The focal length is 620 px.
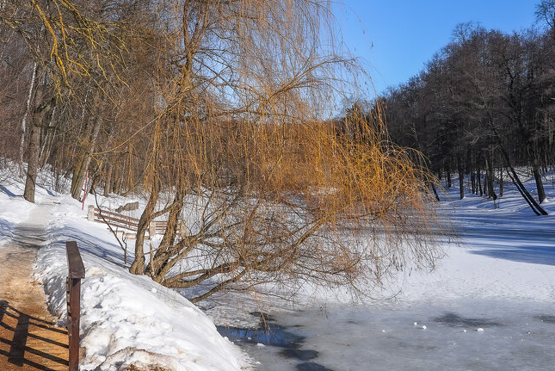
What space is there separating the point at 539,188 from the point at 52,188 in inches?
1153

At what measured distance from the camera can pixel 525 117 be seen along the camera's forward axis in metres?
43.0

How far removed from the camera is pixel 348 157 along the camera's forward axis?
8.75 meters

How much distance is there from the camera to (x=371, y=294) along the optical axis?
1527cm

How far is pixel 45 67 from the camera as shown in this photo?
629cm

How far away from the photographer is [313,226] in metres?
9.47

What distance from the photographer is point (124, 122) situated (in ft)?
29.0

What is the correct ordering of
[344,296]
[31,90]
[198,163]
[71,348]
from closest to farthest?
1. [71,348]
2. [198,163]
3. [344,296]
4. [31,90]

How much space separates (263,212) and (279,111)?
5.51ft

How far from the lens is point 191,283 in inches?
450

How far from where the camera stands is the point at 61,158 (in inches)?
1305

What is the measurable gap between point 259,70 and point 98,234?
13399 millimetres

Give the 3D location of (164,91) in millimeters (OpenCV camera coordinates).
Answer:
(-1599, -1331, 8653)

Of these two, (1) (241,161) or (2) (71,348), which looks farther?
(1) (241,161)

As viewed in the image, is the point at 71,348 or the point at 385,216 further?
the point at 385,216

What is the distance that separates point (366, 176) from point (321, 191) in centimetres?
66

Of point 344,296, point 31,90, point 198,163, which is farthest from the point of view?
point 31,90

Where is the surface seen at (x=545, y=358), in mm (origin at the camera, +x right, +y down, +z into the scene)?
(4047, 2649, 10278)

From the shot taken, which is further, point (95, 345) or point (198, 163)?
point (198, 163)

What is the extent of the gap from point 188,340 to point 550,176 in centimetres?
5114

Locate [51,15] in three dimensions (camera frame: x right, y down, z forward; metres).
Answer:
(-2.42, -1.84, 6.38)

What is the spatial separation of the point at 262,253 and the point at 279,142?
6.93ft

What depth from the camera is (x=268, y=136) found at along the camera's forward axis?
856cm
